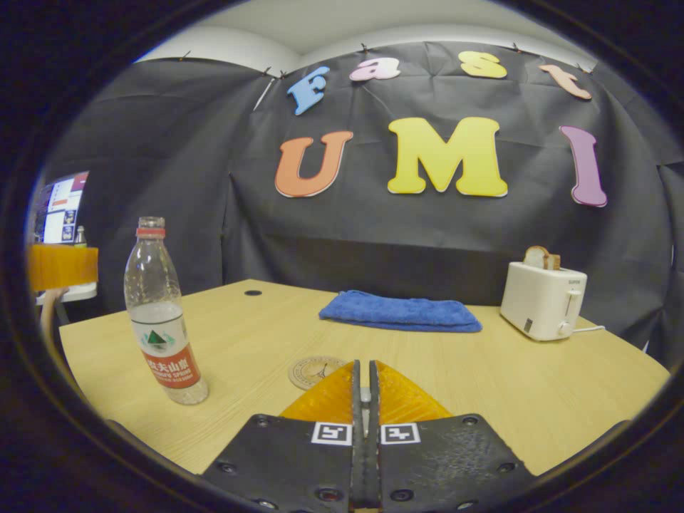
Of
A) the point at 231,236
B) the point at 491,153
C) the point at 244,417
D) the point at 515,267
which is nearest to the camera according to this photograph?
the point at 244,417

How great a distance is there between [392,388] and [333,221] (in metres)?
0.656

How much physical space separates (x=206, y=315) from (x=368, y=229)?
51.6cm

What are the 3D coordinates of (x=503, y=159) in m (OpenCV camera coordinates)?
(0.444, -0.320, 0.476)

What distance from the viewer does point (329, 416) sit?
0.255 ft

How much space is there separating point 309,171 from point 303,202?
5.52 inches

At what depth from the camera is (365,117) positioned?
2.324ft

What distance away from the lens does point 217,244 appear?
2.978 feet

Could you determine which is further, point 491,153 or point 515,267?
point 491,153

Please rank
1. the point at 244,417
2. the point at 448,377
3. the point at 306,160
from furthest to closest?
the point at 306,160, the point at 448,377, the point at 244,417

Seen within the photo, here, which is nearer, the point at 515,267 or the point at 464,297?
the point at 515,267

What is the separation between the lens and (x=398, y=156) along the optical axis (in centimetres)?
63.6

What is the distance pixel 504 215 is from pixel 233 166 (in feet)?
3.740

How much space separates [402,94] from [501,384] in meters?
0.997

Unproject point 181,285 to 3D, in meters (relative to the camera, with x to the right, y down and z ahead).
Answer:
(-0.663, 0.126, 0.766)

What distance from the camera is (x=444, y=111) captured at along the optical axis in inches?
22.30

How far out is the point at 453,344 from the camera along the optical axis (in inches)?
14.11

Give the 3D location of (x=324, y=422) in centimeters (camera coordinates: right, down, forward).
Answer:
(-1.0, 7.9, 7.3)

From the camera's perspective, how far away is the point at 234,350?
327mm

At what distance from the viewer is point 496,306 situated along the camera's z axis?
20.99 inches

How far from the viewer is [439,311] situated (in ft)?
1.604

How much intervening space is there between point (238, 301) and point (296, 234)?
0.323 metres

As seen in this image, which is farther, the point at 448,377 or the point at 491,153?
the point at 491,153
